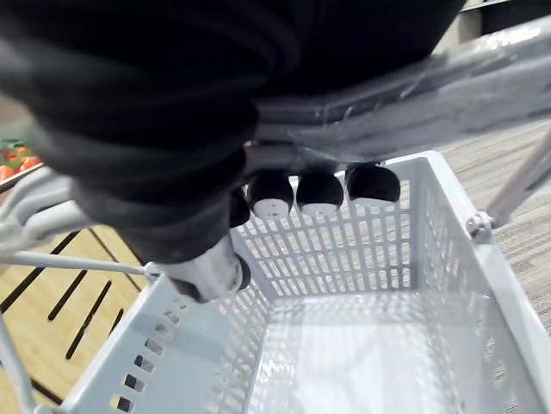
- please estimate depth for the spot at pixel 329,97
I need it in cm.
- Seen from the camera, the spot at pixel 329,97 lies at a depth of 7.4 cm.
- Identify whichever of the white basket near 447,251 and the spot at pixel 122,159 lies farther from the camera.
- As for the white basket near 447,251 and the spot at pixel 122,159, the farther away is the white basket near 447,251.
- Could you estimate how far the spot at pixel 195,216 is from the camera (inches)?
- The distance from the camera to the spot at pixel 195,216 is 2.7 in.
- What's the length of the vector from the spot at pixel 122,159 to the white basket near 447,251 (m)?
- The segment joining the spot at pixel 122,159 and the white basket near 447,251 has a length of 0.237 m.
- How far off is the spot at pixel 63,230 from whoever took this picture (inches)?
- From the lens, the spot at pixel 63,230 is about 4.0 in away.
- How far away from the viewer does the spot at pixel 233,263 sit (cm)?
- Looking through the camera, the spot at pixel 233,263 is about 10.0 cm away.
